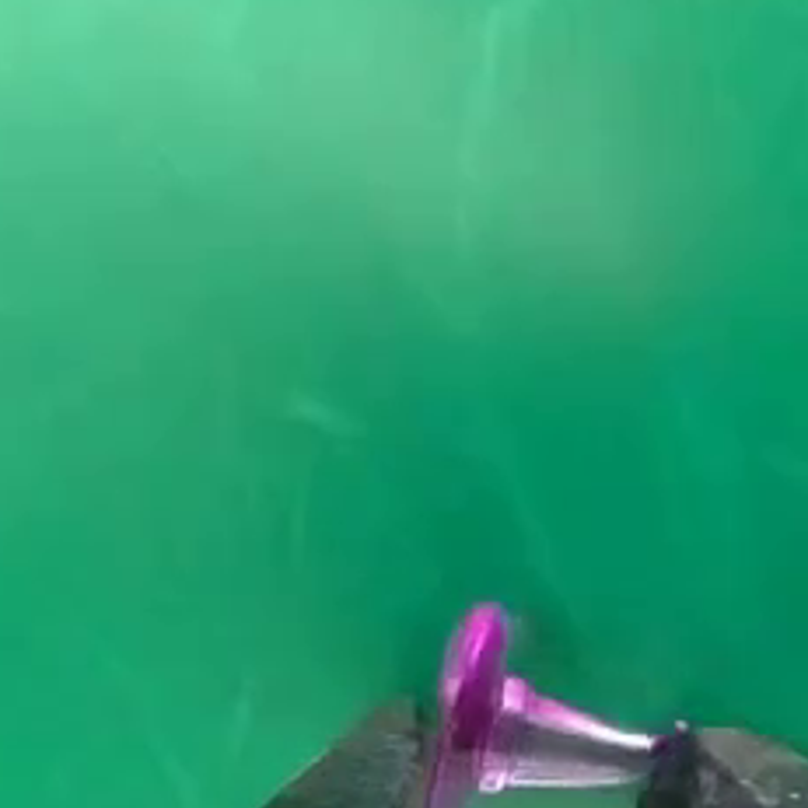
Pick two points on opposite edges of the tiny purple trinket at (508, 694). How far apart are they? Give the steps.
Real size ≈ 1.5 cm
Edge pixels: (478, 605), (539, 784)
Apparent size = √((539 − 478)² + (784 − 605)²) = 189 px
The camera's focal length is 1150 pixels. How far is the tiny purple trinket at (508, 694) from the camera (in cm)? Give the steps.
Depth = focal length × real size / apparent size = 1150 × 1.5 / 189 = 9.1 cm
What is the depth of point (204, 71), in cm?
7.8
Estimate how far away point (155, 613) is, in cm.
9.2
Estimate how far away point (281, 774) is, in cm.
9.4
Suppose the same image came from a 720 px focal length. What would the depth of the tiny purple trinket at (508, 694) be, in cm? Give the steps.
Depth = focal length × real size / apparent size = 720 × 1.5 / 189 = 5.7 cm
